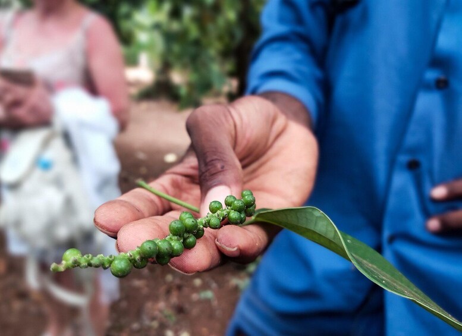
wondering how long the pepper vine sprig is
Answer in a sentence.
The overall length of the pepper vine sprig works out to 10.7 cm.
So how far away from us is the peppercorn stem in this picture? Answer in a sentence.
The picture puts the peppercorn stem at a depth of 37.4 cm.
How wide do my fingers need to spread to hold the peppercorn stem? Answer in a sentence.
Width-wise, the peppercorn stem comes in at 0.3 cm.
